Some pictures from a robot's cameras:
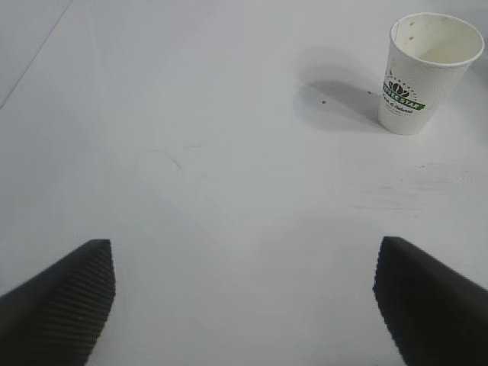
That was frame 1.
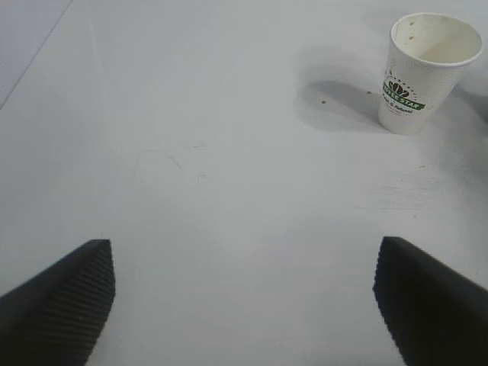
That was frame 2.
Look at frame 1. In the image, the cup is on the right.
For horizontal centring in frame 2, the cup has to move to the left.
